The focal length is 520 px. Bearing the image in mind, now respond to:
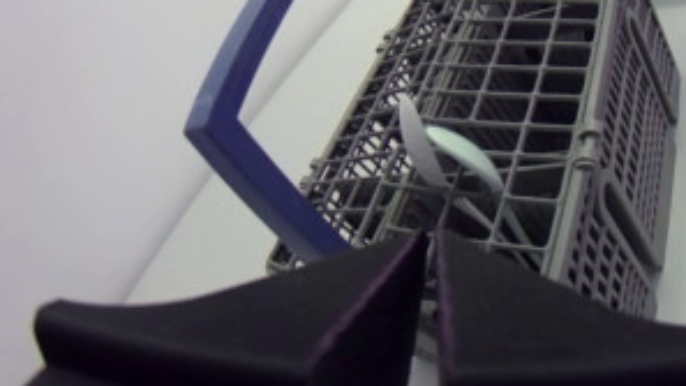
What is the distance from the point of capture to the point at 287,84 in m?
0.734

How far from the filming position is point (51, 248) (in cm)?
62.5

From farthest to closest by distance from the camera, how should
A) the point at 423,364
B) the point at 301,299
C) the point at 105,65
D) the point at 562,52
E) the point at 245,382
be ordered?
1. the point at 105,65
2. the point at 423,364
3. the point at 562,52
4. the point at 301,299
5. the point at 245,382

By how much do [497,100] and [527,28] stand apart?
0.042 metres

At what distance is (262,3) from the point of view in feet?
0.558

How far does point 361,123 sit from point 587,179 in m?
0.133

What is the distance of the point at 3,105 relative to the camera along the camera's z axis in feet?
1.839

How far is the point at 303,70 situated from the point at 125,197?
307 millimetres

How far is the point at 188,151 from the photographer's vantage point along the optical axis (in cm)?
71.1

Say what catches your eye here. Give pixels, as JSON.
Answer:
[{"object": "blue hoop handle", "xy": [259, 28]}]

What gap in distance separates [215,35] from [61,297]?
42.5 cm

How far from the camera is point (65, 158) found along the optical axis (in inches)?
24.40

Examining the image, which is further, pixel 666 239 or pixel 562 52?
pixel 666 239

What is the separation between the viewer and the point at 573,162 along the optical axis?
0.168 meters

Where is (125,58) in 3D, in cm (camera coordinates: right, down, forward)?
(-29.5, -16.3, 64.1)

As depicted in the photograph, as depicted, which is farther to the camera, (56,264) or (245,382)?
(56,264)

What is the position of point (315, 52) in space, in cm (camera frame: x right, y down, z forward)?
(-4.3, -20.1, 73.9)

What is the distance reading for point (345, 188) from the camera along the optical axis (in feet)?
0.810
